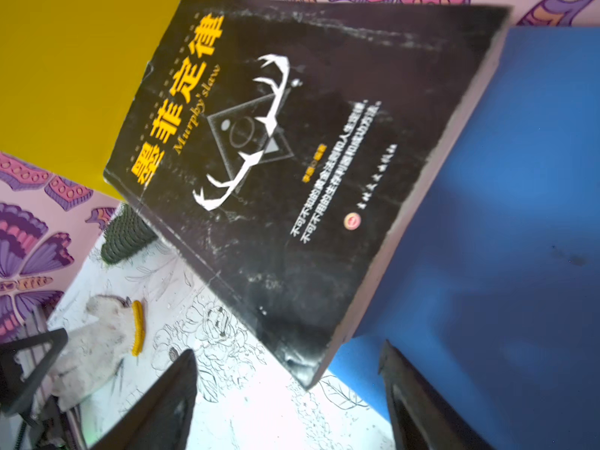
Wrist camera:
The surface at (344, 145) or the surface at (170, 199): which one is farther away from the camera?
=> The surface at (170, 199).
